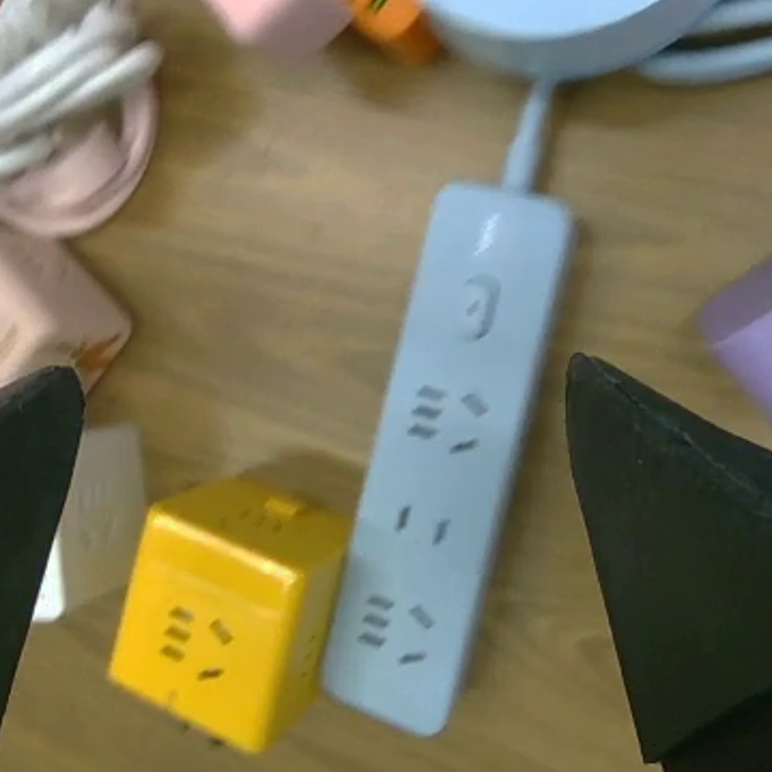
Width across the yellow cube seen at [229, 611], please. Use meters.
0.065 meters
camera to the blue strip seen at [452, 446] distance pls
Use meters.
0.265 meters
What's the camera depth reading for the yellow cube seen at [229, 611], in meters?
0.255 meters
